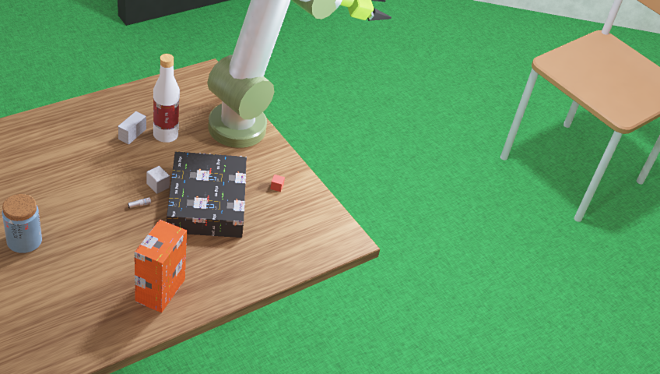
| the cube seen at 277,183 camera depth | 2.1 meters |
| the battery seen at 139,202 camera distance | 2.1 meters |
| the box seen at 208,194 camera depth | 2.0 meters |
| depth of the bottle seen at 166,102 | 2.1 meters |
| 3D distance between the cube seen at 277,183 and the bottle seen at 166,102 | 0.3 meters |
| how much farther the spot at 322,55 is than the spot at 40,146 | 1.7 meters |
